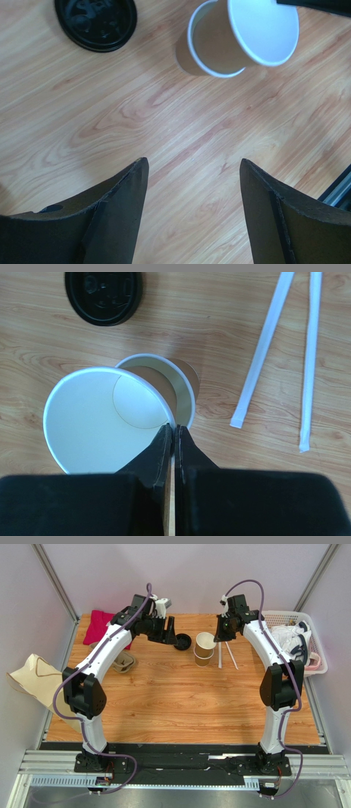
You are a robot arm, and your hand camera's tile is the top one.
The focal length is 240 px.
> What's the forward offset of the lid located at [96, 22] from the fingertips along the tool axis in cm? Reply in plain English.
The approach depth from the fingertips to the lid located at [96, 22] is about 21.0 centimeters.
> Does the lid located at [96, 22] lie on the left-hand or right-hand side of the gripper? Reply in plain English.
With respect to the fingers, the lid located at [96, 22] is located on the left.
